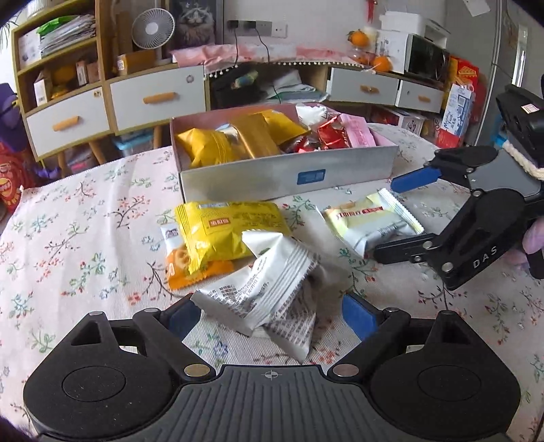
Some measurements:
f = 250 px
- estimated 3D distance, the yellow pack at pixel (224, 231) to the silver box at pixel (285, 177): 10 cm
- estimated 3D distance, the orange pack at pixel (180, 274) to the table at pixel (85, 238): 13 cm
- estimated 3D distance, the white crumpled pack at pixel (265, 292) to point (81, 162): 111 cm
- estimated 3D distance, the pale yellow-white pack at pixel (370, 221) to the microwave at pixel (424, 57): 156 cm
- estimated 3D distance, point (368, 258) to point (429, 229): 9 cm
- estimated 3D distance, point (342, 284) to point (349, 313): 5 cm
